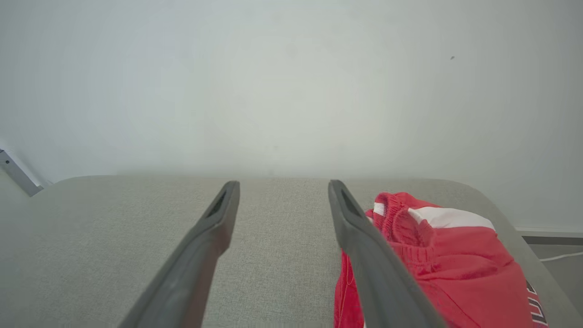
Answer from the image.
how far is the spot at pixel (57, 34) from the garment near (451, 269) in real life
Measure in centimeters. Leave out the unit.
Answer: 89.2
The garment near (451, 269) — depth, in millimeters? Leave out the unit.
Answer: 216
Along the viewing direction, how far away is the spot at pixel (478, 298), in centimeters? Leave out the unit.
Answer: 18.6
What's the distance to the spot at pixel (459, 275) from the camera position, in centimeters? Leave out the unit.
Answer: 20.2
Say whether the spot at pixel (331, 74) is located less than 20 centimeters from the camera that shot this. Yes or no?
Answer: no
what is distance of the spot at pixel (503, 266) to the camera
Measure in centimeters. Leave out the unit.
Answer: 22.2
